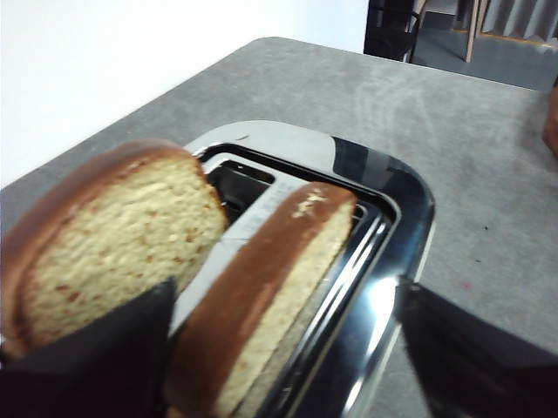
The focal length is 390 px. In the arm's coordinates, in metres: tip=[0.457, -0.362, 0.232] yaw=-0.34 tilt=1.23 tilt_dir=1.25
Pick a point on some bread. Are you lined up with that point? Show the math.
Bread: pixel (231, 334)
Where the gripper would land if lowered vertically: (285, 289)
Error right in the picture ≈ -0.014 m
Error up in the picture ≈ -0.022 m
Picture right, in the arm's axes = (cos(yaw), sin(yaw)) = (cos(-0.34), sin(-0.34)) = (0.943, -0.333)
Picture up, in the arm's axes = (-sin(yaw), cos(yaw)) = (0.333, 0.943)
Move = error right × picture right + error up × picture up = -0.014 × (0.943, -0.333) + (-0.022) × (0.333, 0.943) = (-0.021, -0.016) m
New position = tip + move = (0.457, -0.362) + (-0.021, -0.016) = (0.436, -0.378) m
Length of the move = √((-0.021)² + (-0.016)²) = 0.026 m
Lined up (within 0.02 m)? 0.026 ≥ 0.02, so no
